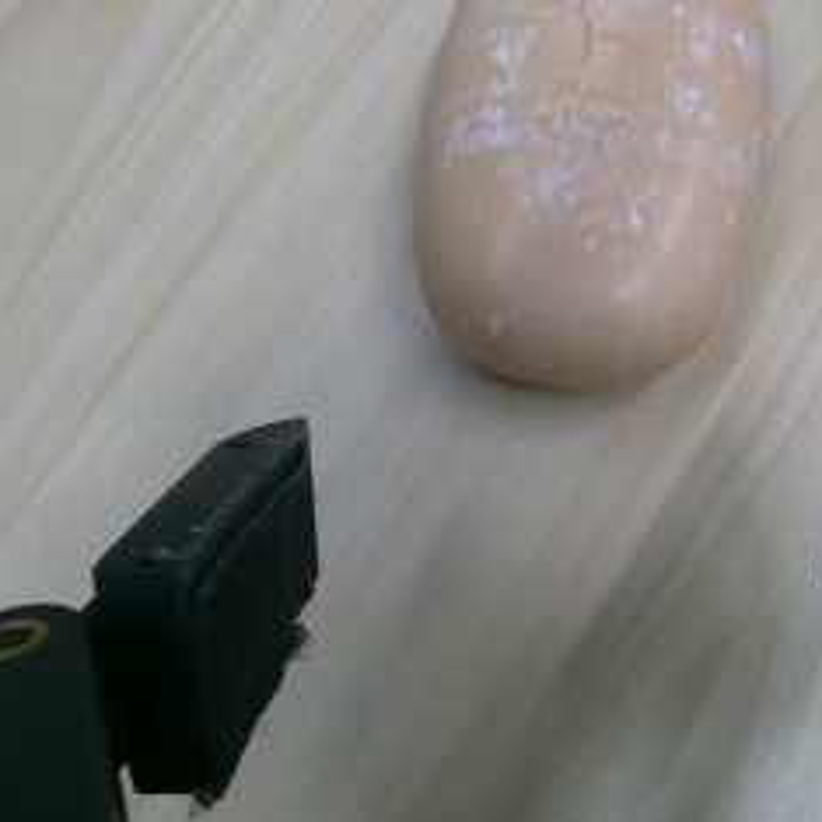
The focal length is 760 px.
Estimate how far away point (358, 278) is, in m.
0.145
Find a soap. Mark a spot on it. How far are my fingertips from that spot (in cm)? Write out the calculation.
Where the fingertips would meet: pixel (575, 470), depth ≈ 11.4 cm
Soap: pixel (585, 187), depth ≈ 11.6 cm
Ahead = object depth - fingertip depth = 11.6 - 11.4 = 0.2 cm
Right of the fingertips ≈ 0.2 cm
Down from the fingertips ≈ -4.3 cm
Total distance = sqrt(ahead^2 + right^2 + down^2) = sqrt(0.2^2 + 0.2^2 + (-4.3)^2) = 4.3 cm
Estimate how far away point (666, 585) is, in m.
0.130
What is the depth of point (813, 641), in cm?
12.7
